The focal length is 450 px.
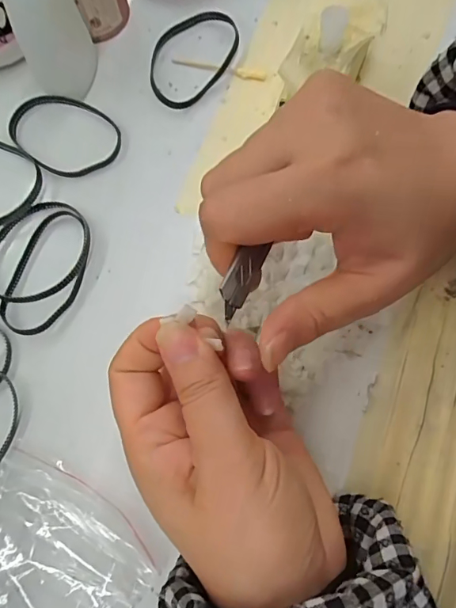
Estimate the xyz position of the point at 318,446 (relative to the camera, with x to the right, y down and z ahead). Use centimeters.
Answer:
(4.7, 7.4, 21.6)

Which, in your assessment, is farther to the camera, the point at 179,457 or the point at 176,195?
the point at 176,195

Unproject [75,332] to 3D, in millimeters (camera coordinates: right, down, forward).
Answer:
(-81, 19, 247)

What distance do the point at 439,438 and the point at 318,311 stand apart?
0.10 metres

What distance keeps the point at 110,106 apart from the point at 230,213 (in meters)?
0.18

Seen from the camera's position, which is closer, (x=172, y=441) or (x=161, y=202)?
(x=172, y=441)

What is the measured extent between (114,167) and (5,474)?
179 millimetres

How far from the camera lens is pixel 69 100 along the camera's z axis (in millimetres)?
299

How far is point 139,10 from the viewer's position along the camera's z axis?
0.33m

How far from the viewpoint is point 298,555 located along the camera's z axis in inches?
5.32

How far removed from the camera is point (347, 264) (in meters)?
0.17

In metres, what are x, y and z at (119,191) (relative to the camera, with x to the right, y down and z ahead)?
(-0.061, -0.060, 0.277)

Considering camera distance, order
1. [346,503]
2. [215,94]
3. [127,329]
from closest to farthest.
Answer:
[346,503] < [127,329] < [215,94]

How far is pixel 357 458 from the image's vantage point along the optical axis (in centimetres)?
21.0

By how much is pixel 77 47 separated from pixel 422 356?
266mm

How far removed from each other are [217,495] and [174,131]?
0.727 ft

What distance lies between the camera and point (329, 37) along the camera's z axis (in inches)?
10.02

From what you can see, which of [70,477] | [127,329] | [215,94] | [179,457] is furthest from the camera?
[215,94]

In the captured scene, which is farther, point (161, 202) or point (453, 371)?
point (161, 202)

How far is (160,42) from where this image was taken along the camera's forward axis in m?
0.31

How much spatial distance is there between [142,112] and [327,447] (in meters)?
0.23

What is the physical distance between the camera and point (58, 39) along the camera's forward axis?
0.920ft

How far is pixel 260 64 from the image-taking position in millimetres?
300
